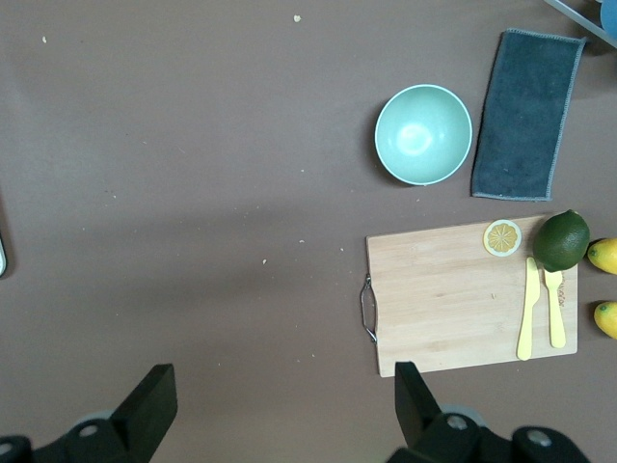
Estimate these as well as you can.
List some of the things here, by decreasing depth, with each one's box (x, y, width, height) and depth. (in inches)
1. wooden cutting board: [367, 215, 210, 162], 23.2 in
2. yellow knife: [517, 257, 23, 104], 23.1 in
3. lemon slice: [483, 219, 39, 38], 22.5 in
4. mint green bowl: [375, 84, 97, 101], 21.4 in
5. dark blue cloth: [471, 29, 114, 172], 21.3 in

